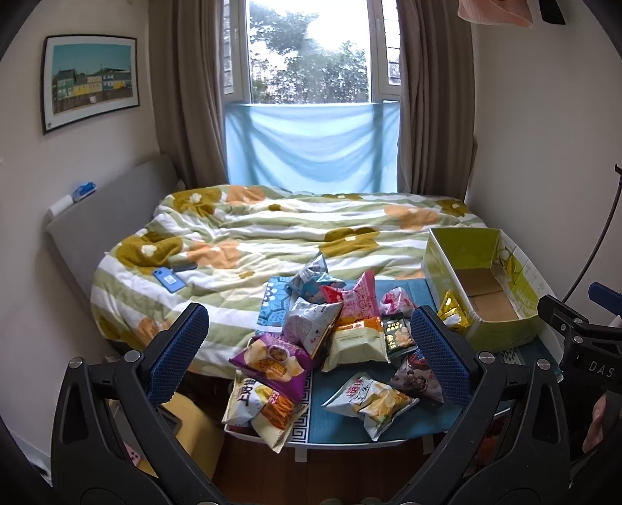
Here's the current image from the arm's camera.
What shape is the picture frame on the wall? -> Rectangular
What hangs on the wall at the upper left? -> It is a framed picture of a row of colorful buildings.
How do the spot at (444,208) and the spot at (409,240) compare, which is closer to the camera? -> The spot at (409,240).
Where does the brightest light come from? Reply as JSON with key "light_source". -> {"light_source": "window"}
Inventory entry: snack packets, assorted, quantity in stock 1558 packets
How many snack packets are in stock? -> There are 1558 packets in stock.
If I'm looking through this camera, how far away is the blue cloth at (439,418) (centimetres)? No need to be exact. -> 26 centimetres.
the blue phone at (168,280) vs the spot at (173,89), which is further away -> The spot at (173,89).
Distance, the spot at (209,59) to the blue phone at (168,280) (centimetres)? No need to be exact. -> 128 centimetres.
